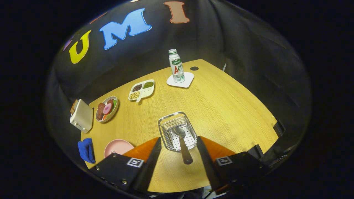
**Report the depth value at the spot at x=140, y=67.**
57.8 centimeters.

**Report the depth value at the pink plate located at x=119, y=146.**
25.3 centimeters.

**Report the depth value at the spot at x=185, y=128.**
28.0 centimeters.

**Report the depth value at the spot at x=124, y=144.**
25.4 centimeters.

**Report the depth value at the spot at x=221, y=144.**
21.9 centimeters.

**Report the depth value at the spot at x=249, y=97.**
30.3 centimeters.

